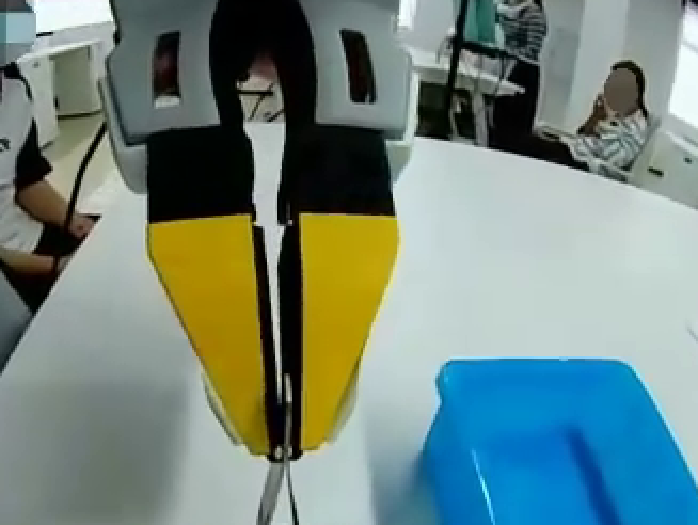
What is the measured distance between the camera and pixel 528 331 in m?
0.308

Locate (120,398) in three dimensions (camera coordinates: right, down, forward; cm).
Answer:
(-11.7, 6.8, 20.3)

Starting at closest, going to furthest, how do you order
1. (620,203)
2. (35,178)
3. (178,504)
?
(178,504) → (620,203) → (35,178)

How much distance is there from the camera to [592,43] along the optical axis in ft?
11.056

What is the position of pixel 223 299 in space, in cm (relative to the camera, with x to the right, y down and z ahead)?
(-2.3, 0.7, 8.0)

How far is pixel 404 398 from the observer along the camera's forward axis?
0.777ft

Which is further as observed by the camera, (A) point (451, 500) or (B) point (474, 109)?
(B) point (474, 109)

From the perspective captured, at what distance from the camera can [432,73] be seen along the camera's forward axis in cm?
196.0

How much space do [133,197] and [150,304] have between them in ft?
0.606

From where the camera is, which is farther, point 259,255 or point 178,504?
point 178,504

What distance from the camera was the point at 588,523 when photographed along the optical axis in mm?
177

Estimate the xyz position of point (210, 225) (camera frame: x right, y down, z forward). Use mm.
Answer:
(-26, -8, 83)

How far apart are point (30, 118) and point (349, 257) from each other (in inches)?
35.24

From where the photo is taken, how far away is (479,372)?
18.9cm

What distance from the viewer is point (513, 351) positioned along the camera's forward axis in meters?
0.287

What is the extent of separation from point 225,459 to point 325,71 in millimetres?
167

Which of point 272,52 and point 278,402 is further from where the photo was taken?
point 272,52

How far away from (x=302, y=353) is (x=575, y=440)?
213 mm

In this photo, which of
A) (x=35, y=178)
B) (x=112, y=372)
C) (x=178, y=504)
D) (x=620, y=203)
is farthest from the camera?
(x=35, y=178)

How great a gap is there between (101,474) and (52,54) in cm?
372.5

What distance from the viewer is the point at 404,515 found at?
0.176 metres

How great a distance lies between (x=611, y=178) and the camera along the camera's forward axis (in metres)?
1.827

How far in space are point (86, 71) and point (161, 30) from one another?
4088mm
